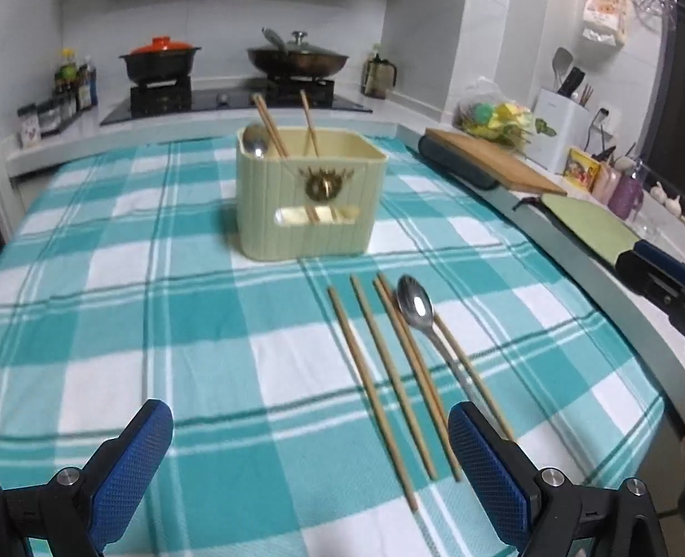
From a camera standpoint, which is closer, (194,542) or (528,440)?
(194,542)

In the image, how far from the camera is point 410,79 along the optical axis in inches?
43.46

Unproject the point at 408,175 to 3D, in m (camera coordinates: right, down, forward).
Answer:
(0.139, -0.216, 0.684)

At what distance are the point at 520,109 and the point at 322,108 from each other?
568 millimetres

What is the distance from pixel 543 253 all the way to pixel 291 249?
17.30 inches

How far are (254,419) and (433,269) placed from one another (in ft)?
0.955

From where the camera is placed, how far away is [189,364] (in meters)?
0.257

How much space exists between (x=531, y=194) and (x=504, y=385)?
45.4 cm

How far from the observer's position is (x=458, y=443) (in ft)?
0.331

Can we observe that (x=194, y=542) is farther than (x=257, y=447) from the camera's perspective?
No

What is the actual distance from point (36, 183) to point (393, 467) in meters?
0.915

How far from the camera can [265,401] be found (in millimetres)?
246

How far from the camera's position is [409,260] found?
435 millimetres

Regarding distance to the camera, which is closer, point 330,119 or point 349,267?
point 349,267

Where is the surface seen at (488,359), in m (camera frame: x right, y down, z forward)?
(0.151, 0.079, 0.321)

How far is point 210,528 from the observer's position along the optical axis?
16.0 cm

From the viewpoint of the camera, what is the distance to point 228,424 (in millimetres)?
223

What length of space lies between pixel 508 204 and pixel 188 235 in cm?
54.4

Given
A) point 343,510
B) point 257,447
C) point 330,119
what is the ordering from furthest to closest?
point 330,119 → point 257,447 → point 343,510

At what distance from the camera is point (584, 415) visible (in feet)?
0.901

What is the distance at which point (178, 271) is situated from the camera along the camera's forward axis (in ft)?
1.137

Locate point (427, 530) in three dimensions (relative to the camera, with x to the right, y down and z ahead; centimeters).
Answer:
(6.3, 16.7, 18.1)

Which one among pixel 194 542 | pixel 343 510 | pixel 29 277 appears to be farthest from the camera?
pixel 29 277
